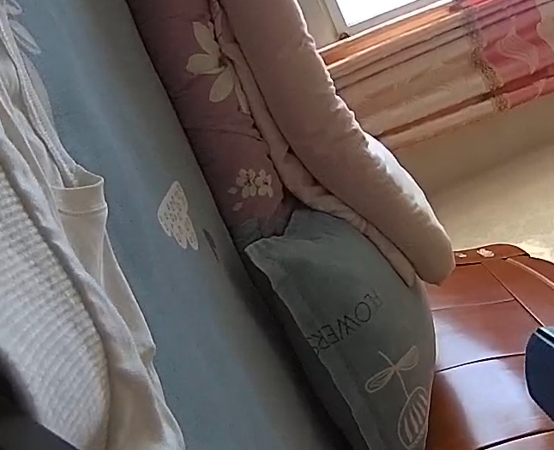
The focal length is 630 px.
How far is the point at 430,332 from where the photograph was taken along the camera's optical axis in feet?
3.295

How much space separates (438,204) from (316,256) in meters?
1.775

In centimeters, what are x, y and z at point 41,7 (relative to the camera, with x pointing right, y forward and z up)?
(-19.4, 47.3, 17.3)

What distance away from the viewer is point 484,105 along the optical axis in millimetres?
2439

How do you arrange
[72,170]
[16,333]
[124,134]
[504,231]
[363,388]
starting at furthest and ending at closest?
[504,231] > [363,388] > [124,134] > [72,170] > [16,333]

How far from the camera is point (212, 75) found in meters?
0.883

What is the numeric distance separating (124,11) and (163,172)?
0.879ft

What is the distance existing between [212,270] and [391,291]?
1.093ft

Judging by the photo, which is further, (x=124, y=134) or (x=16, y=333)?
(x=124, y=134)

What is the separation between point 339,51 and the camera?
2.358 m

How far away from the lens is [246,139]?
0.912 meters

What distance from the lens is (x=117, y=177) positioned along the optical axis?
50.6 cm

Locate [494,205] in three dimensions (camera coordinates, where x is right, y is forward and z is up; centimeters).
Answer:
(79.4, 225.0, 6.7)

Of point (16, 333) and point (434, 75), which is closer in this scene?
point (16, 333)

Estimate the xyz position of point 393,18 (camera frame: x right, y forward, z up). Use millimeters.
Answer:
(469, 2482, 841)

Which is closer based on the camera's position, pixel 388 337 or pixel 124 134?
pixel 124 134

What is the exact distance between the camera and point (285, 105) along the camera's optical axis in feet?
3.054

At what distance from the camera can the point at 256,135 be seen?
926mm

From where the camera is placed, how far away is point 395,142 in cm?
246.5

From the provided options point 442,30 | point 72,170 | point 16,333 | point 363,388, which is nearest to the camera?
point 16,333

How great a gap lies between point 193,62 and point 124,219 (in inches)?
17.45

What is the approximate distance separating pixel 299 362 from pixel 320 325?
116 millimetres

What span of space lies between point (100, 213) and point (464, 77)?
2.277 metres
